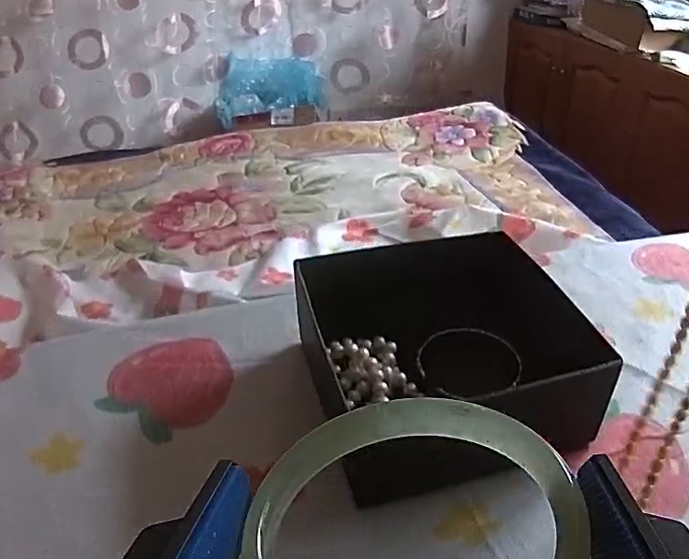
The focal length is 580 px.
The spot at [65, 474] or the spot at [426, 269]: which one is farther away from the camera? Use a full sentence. Measured from the camera, the farther of the spot at [65, 474] and the spot at [426, 269] is the spot at [426, 269].
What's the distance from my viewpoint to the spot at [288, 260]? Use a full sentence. The camera's distance to the spot at [288, 260] comes out to 36.2 inches.
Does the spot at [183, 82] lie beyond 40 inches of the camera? Yes.
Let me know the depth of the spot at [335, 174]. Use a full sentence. Measured from the camera, the spot at [335, 174] is 49.4 inches away.
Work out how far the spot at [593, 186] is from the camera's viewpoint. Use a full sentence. From where the picture was taken, the spot at [593, 186] is about 46.5 inches away.
